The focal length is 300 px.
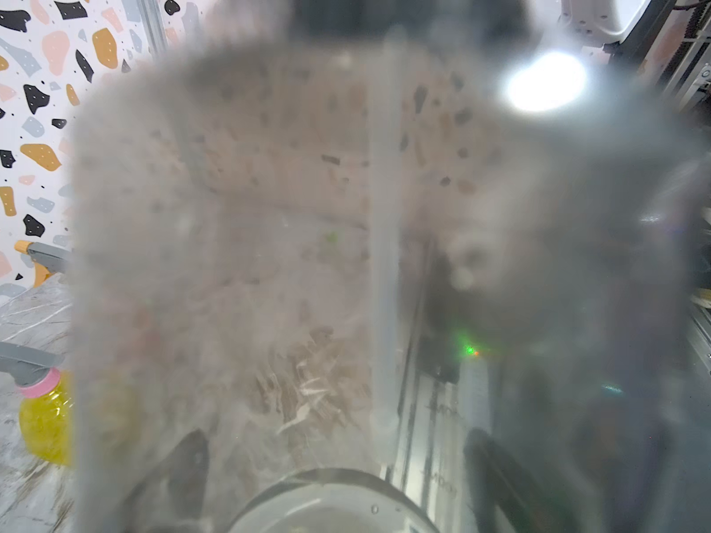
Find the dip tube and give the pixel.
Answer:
[381, 231]

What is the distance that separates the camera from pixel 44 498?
1.008ft

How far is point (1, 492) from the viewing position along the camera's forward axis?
305mm

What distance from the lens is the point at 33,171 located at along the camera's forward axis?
1.763 ft

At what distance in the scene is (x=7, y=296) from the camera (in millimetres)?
515

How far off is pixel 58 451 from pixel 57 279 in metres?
0.401

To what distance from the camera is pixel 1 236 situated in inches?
20.00

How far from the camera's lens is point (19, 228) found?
53.0cm

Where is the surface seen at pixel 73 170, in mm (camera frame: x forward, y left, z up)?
(446, 441, 141)

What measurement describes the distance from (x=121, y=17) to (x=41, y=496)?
84.4 centimetres

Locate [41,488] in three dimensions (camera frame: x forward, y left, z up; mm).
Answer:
(314, 363, -239)

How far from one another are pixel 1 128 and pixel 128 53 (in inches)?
12.27

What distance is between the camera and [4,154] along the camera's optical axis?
495mm

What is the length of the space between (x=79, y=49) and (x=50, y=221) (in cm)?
32.6

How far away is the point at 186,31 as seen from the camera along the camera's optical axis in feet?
2.414
